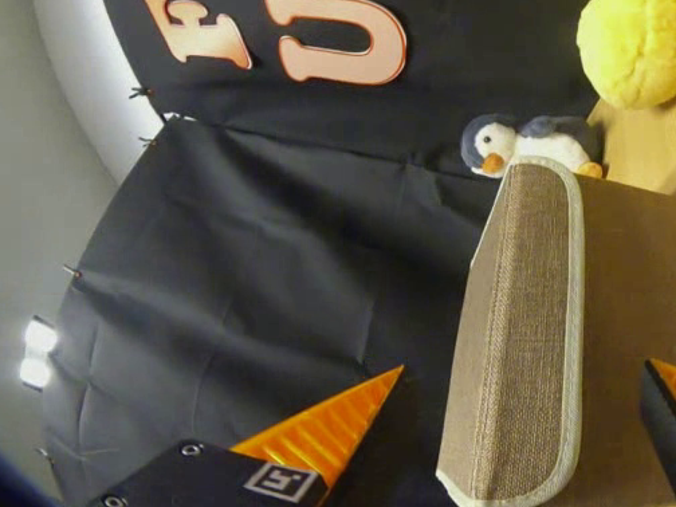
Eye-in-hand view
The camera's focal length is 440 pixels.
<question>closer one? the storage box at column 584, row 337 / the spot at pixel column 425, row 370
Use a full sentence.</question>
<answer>Between the storage box at column 584, row 337 and the spot at pixel column 425, row 370, the lens is nearest to the storage box at column 584, row 337.</answer>
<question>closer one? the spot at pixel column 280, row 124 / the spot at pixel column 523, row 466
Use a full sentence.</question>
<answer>Between the spot at pixel column 280, row 124 and the spot at pixel column 523, row 466, the lens is nearest to the spot at pixel column 523, row 466.</answer>
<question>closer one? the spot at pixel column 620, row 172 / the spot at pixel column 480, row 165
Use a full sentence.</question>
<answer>Between the spot at pixel column 620, row 172 and the spot at pixel column 480, row 165, the lens is nearest to the spot at pixel column 620, row 172.</answer>
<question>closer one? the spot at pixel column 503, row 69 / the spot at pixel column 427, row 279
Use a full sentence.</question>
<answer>Between the spot at pixel column 503, row 69 and the spot at pixel column 427, row 279, the lens is nearest to the spot at pixel column 503, row 69.</answer>
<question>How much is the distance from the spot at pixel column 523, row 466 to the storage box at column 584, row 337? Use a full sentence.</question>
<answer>Taking depth into account, the spot at pixel column 523, row 466 and the storage box at column 584, row 337 are 8.9 cm apart.</answer>
